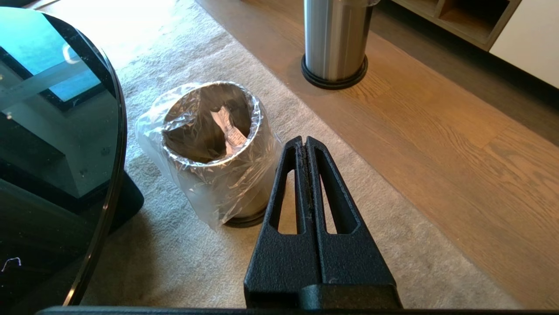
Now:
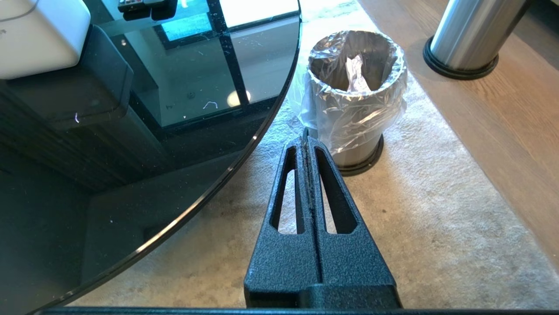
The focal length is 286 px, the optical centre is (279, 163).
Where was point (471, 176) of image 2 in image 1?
[373, 184]
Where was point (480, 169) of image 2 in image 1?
[378, 174]
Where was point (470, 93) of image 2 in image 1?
[352, 100]
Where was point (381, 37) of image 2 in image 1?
[235, 86]
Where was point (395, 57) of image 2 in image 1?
[252, 106]
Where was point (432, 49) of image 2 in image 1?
[308, 65]
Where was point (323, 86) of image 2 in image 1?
[182, 162]
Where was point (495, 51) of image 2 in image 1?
[362, 54]
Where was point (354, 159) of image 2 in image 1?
[257, 207]
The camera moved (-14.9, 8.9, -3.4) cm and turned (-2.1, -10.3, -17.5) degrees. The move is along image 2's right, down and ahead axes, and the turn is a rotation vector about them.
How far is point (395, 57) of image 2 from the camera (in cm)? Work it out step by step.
Match in image 1: (252, 106)
Lens distortion: small
With the camera's turn undone = (252, 106) rotated by (2.1, 10.3, 17.5) degrees = (323, 97)
Disparity in x = 323 - 395 = -72 px
Pixels from centre = 323 - 279 = 44 px
Depth = (focal length * move right - pixels from centre * move ahead) / disparity = (286 * (-14.9) - 44 * (-3.4)) / (-72) = (-4261.4 - (-149.6)) / (-72) = -4111.8 / (-72) = 57.1 cm
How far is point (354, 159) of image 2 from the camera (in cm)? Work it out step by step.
Match in image 1: (257, 207)
Lens distortion: small
With the camera's turn undone = (257, 207) rotated by (2.1, 10.3, 17.5) degrees = (297, 196)
Disparity in x = 297 - 354 = -57 px
Pixels from centre = 297 - 279 = 18 px
Depth = (focal length * move right - pixels from centre * move ahead) / disparity = (286 * (-14.9) - 18 * (-3.4)) / (-57) = (-4261.4 - (-61.2)) / (-57) = -4200.2 / (-57) = 73.7 cm
